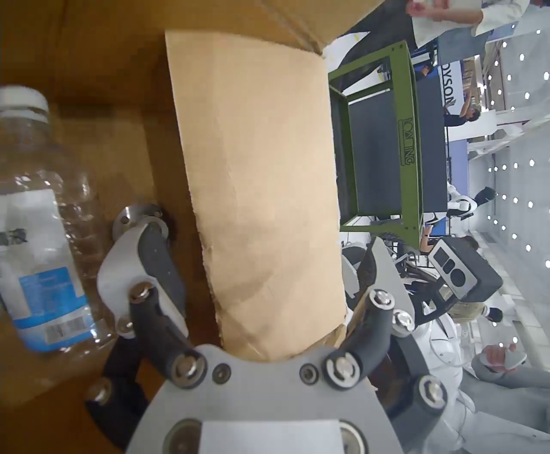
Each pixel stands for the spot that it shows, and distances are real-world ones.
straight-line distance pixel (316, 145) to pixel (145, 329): 15cm
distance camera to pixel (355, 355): 6cm
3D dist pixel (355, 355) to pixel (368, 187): 133cm
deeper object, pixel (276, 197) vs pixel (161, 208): pixel (161, 208)
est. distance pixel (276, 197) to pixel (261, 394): 11cm
